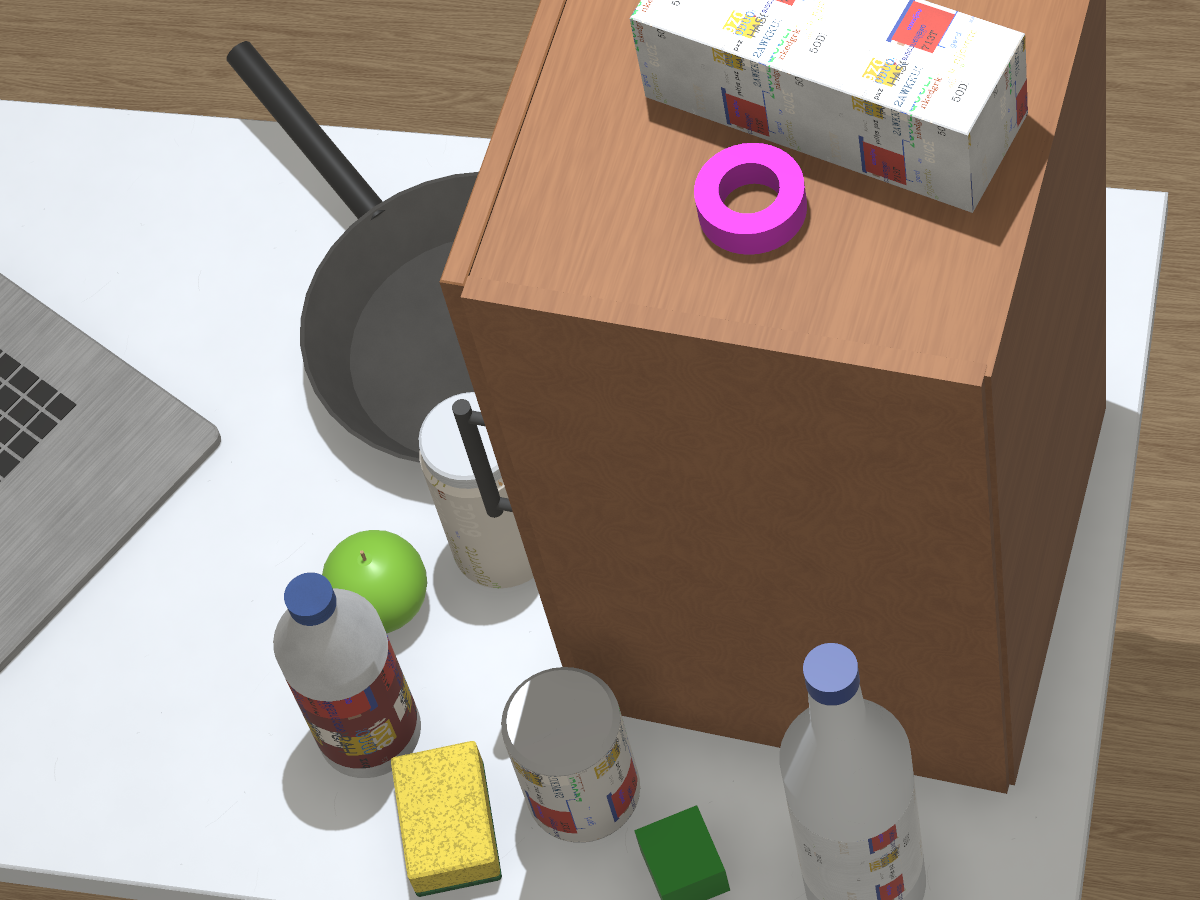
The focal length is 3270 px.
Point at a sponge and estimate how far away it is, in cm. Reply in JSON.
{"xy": [445, 819], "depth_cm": 207.0}
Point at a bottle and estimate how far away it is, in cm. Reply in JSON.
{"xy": [345, 677], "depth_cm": 201.2}
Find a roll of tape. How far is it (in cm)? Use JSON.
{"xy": [740, 173], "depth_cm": 171.2}
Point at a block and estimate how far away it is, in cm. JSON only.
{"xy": [682, 857], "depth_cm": 203.5}
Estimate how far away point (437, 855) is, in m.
2.058
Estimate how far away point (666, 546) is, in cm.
189.4
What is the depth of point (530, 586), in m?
2.184
